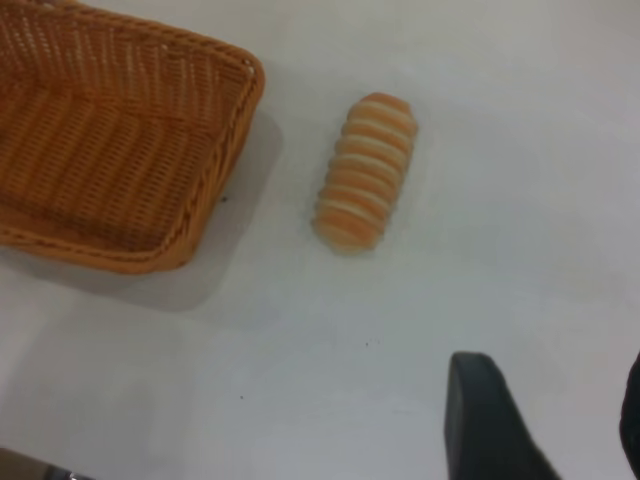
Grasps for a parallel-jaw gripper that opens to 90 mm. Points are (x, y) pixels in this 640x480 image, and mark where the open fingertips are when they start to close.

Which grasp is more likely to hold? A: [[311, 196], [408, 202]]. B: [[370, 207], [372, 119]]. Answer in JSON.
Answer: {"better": "A", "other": "too_narrow"}

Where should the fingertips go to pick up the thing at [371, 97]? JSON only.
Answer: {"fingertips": [[320, 164], [414, 188]]}

